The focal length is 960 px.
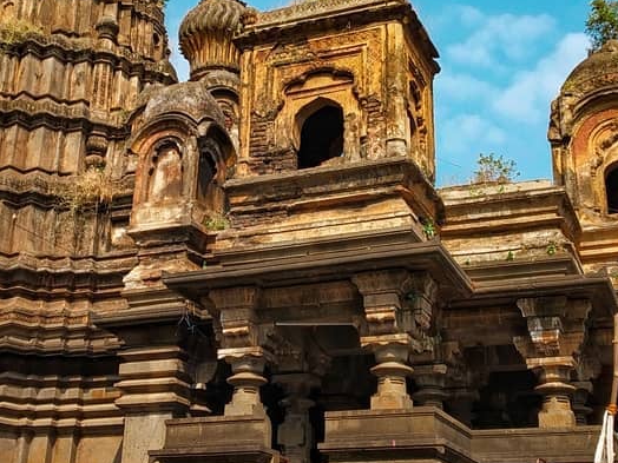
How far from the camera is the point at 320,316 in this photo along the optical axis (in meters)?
15.0

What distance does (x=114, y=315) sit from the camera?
18.6 m

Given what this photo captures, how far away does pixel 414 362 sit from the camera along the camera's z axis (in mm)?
15441

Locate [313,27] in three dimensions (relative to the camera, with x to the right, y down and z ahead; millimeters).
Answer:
(77, -3848, 17998)

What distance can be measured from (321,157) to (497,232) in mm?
3956

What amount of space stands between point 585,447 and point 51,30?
65.7 ft

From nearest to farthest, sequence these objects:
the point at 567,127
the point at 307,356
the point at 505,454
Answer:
the point at 505,454 → the point at 307,356 → the point at 567,127

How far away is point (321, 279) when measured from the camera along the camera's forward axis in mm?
14729

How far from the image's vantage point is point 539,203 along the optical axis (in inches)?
679

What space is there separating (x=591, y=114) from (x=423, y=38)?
417 cm

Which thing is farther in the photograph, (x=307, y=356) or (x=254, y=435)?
(x=307, y=356)

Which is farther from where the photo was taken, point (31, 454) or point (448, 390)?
point (31, 454)

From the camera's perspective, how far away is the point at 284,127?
17.7 m

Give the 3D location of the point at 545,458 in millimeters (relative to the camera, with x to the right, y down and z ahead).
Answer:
(3267, 3144, 13249)

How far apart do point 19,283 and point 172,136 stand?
5.94 metres

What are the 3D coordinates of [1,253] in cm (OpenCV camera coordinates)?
(-761, 55, 2378)

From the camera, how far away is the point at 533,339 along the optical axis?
1521 centimetres

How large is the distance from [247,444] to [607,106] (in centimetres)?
1103

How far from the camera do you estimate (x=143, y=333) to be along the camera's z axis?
1838 cm

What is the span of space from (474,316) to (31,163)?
14.2m

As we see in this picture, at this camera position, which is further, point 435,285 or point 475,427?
point 475,427

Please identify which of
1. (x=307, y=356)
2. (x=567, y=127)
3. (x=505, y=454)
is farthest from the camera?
(x=567, y=127)

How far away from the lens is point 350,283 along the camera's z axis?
14555mm
